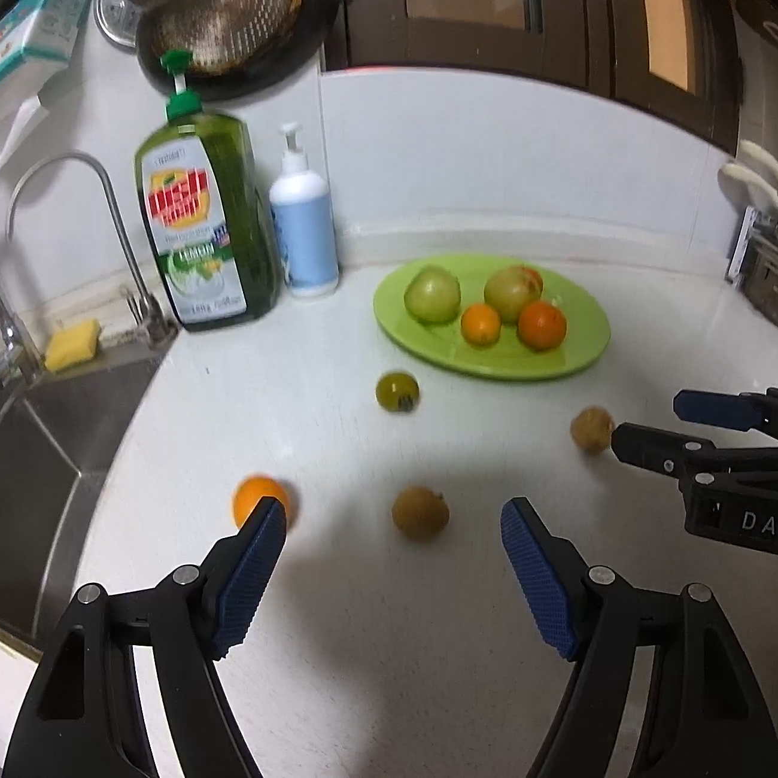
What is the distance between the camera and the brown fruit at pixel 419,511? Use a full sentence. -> From where the picture was taken, the brown fruit at pixel 419,511 is about 17.0cm away.
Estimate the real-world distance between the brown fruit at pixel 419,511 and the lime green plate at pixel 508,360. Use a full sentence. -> The distance separating the brown fruit at pixel 419,511 and the lime green plate at pixel 508,360 is roughly 14.8cm.
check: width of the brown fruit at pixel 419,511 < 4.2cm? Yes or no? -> yes
